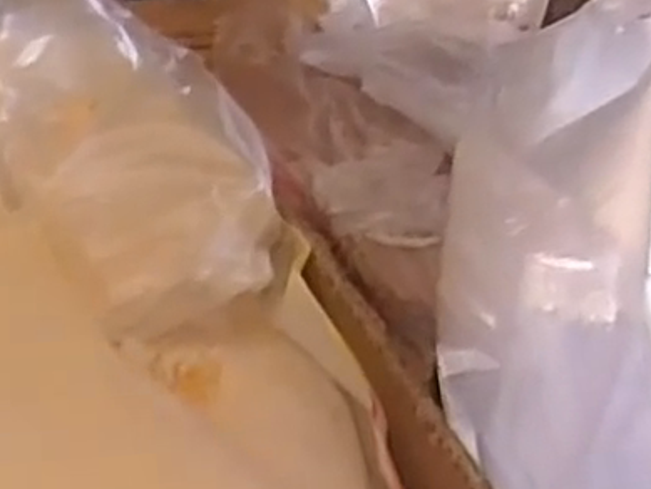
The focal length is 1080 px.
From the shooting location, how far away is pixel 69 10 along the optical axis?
2.410 feet

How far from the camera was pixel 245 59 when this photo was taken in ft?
2.806

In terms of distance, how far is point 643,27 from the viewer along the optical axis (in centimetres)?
40.7

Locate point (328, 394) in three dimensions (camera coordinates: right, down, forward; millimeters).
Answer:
(-1, 85, 642)

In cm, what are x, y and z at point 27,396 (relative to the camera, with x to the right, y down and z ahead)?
(-16.6, 8.5, 59.3)

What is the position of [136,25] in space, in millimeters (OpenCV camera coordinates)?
(-141, -163, 789)

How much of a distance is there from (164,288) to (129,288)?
2.2 cm

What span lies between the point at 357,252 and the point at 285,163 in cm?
9.9

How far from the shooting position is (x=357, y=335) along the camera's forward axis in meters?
0.609

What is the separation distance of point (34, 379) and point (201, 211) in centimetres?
14.0

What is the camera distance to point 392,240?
0.674m

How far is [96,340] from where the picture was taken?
62.1 cm

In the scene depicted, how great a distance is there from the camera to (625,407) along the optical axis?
476 millimetres

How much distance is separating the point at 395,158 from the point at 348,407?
0.609 ft

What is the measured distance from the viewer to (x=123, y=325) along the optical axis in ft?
2.056

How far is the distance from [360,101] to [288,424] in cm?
27.0

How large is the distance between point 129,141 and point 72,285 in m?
0.109

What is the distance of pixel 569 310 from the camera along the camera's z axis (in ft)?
1.490
